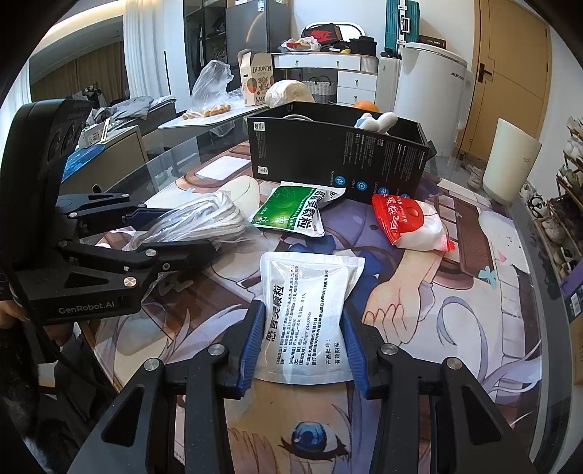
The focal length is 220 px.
Q1. Find the depth of the point at (x=287, y=295). I need it in centimetres. Answer in JSON.
A1. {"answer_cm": 12.9}

Q2. What's the distance to the point at (x=294, y=66) from the camera position? I need it in centimetres. Answer in JSON.
A2. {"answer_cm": 152.9}

Q3. I'm trying to figure out if the point at (x=221, y=110) or the point at (x=169, y=225) is closer to the camera. Which? Answer in JSON.
A3. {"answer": "point at (x=169, y=225)"}

Q4. Along the viewing direction, how far away is the point at (x=222, y=123)? I need it in centimetres. Answer in JSON.
A4. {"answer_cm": 83.6}

